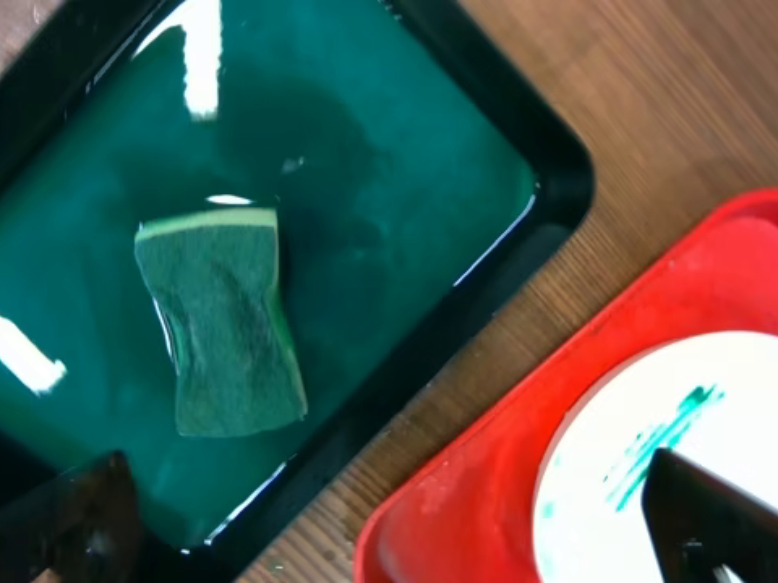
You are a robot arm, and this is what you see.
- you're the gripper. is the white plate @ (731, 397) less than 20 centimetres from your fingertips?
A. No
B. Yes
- A
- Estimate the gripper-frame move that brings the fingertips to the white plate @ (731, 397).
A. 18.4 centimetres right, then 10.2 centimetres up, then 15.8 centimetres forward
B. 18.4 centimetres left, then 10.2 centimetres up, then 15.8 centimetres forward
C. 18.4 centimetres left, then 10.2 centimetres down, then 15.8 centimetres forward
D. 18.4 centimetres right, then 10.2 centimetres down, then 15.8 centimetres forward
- D
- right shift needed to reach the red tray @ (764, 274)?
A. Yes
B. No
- A
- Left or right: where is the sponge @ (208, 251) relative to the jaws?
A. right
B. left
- B
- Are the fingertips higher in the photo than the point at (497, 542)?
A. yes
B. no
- A
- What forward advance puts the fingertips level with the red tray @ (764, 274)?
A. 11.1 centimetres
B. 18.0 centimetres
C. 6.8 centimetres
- B
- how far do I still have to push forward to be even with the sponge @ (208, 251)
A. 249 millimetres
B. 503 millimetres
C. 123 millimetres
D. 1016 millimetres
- C
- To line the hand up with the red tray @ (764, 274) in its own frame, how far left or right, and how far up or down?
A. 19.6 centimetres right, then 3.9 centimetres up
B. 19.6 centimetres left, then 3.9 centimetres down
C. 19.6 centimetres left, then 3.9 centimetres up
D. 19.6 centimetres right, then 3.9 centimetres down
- D
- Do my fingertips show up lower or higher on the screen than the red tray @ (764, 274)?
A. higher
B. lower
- B
